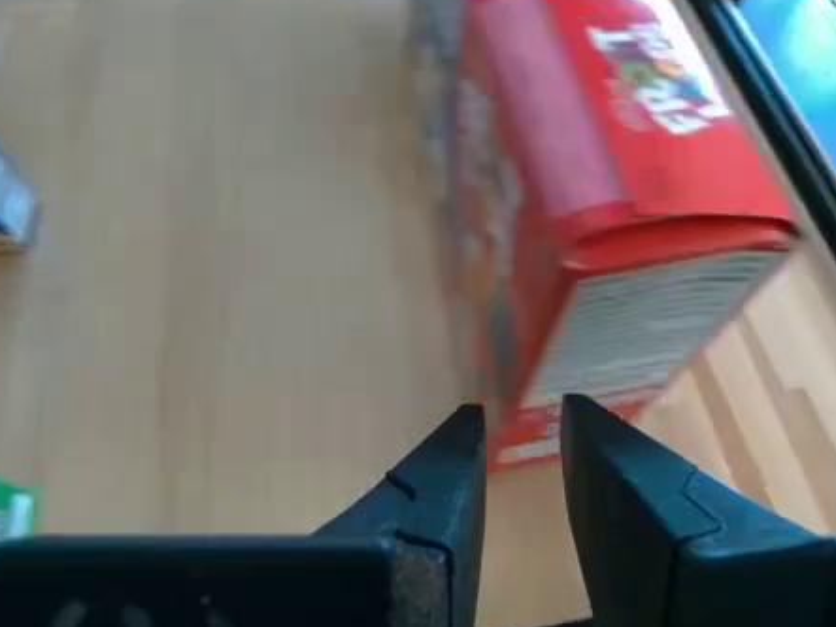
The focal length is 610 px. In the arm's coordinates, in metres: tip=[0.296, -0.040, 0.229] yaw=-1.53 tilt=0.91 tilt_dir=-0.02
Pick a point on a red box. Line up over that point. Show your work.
Red box: pixel (610, 199)
Going straight down, the gripper lands at: (454, 593)
Offset right in the picture ≈ 0.009 m
Offset up in the picture ≈ 0.024 m
Picture right, in the arm's axes = (cos(yaw), sin(yaw)) = (cos(-1.53), sin(-1.53)) = (0.041, -0.999)
Picture up, in the arm's axes = (-sin(yaw), cos(yaw)) = (0.999, 0.041)
Move = offset right * picture right + offset up * picture up = 0.009 * (0.041, -0.999) + 0.024 * (0.999, 0.041) = (0.024, -0.008) m
Target = tip + move = (0.296, -0.040) + (0.024, -0.008) = (0.320, -0.048) m
Distance to move = sqrt(0.024^2 + (-0.008)^2) = 0.025 m
Lined up before moving (within 0.02 m)? 0.025 >= 0.02, so no
